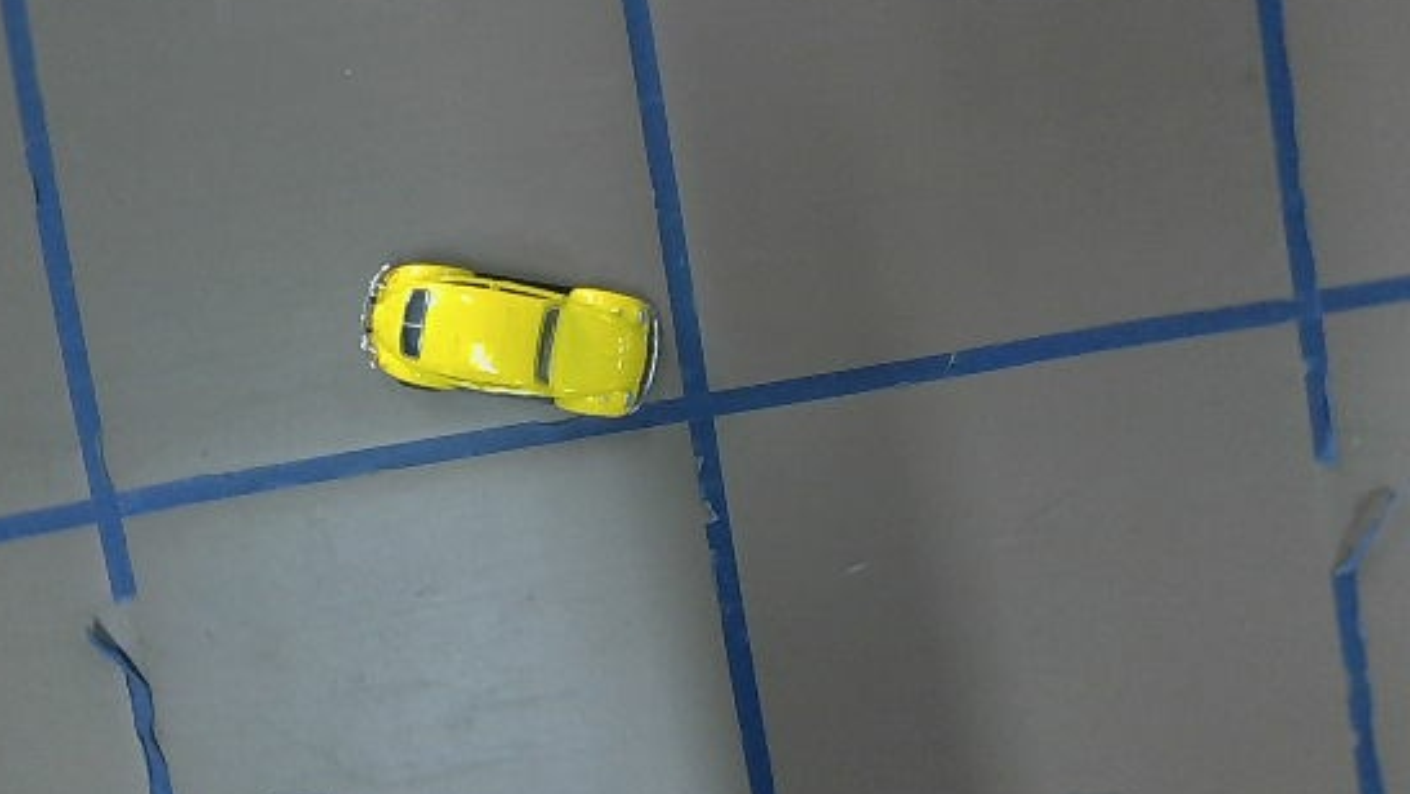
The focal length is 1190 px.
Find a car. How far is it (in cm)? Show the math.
Position in the image: (511, 336)
Opposite edges: (362, 317), (655, 361)
Span in pixels = sqrt((655 - 362)^2 + (361 - 317)^2) = 296 px
Physical span: about 11.4 cm
Depth = focal length * physical span / span in pixels = 1190 * 11.4 / 296 = 45.8 cm
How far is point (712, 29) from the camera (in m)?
0.463
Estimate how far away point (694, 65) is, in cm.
46.5
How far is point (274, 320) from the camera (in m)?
0.474
